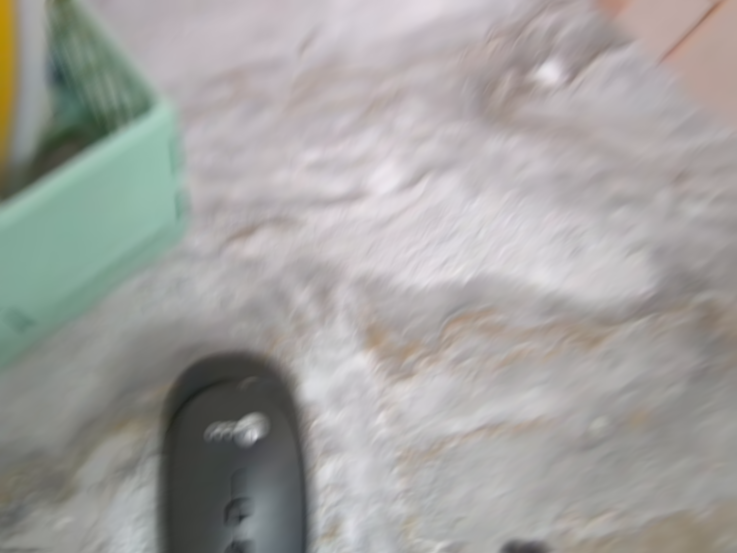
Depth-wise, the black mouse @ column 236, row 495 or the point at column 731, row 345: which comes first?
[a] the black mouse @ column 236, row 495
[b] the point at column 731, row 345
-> a
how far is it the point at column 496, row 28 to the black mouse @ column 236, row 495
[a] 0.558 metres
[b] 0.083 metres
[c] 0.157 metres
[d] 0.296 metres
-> d
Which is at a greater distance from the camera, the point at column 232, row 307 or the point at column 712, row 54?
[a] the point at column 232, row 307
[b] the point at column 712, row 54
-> b
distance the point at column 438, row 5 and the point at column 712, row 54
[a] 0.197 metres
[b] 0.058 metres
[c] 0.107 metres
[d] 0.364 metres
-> a
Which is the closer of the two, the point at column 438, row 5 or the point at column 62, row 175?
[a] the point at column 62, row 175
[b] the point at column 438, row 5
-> a
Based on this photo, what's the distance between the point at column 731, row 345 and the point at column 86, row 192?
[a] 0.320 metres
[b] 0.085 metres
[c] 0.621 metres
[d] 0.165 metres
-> a
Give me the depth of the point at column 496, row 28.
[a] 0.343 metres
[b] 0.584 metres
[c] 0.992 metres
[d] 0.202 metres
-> a
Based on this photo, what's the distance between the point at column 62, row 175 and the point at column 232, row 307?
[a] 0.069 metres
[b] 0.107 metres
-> b
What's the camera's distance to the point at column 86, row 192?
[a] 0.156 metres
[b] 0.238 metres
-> a
